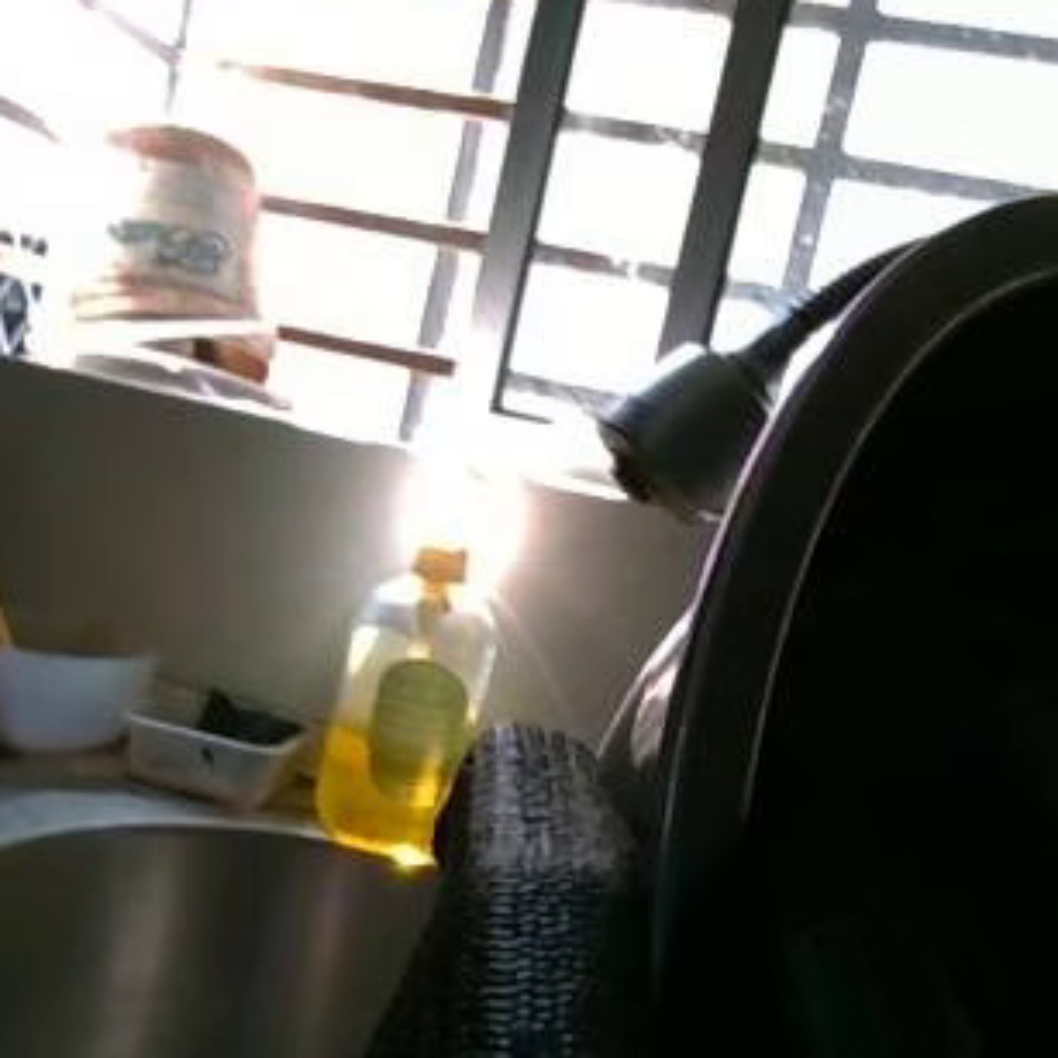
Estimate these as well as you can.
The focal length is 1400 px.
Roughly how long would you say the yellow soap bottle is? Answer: Roughly 148 mm
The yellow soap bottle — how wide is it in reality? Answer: Roughly 68 mm
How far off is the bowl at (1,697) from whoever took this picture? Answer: Roughly 658 mm
